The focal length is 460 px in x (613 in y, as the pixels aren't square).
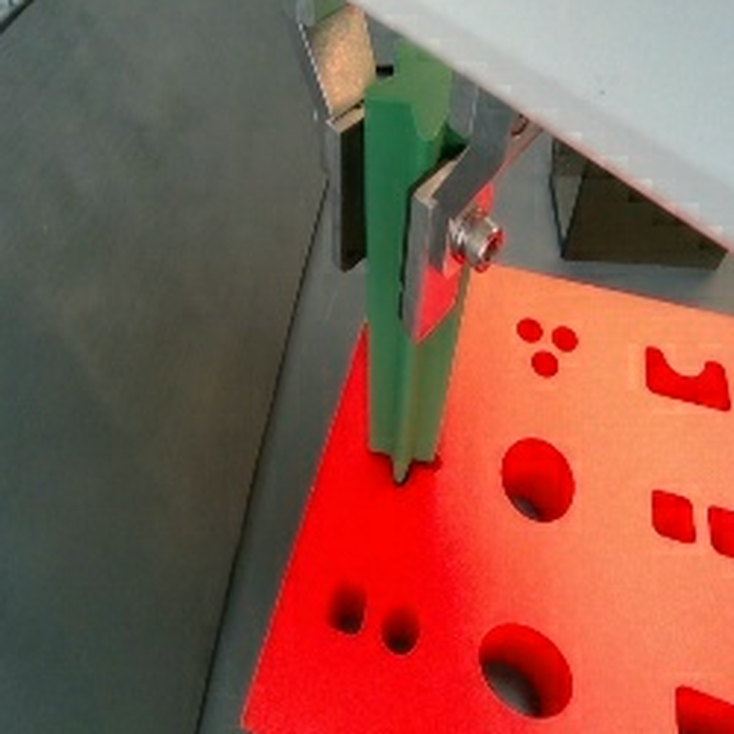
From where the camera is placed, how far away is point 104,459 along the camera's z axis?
22.5 cm

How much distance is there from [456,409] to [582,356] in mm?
79

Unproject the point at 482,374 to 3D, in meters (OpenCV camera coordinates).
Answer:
(0.066, 0.003, 0.262)

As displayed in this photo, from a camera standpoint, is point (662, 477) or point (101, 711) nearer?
point (101, 711)

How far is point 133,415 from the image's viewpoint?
0.792 ft

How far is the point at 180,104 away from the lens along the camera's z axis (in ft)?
1.057

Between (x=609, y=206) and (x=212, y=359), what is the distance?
0.295m

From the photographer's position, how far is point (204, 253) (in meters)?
0.303

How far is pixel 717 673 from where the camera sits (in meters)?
0.186

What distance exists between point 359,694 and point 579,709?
0.289 feet

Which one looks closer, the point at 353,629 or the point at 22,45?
the point at 353,629

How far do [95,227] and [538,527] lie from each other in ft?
0.863

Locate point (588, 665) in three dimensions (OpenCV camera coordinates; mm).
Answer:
(92, 93, 189)

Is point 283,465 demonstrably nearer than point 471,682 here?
No

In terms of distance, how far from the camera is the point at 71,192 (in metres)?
0.249

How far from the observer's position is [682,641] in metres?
0.192

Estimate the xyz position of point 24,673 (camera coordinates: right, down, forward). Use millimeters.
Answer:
(-138, 93, 181)

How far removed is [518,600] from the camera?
0.203m

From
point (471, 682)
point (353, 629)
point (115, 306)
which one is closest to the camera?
point (471, 682)

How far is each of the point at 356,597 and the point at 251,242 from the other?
0.209 metres

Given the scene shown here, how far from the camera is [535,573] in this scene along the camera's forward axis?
0.682ft

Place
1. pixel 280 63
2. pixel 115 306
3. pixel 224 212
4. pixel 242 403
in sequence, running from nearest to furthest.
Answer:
pixel 115 306 → pixel 242 403 → pixel 224 212 → pixel 280 63

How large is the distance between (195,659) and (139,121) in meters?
0.247
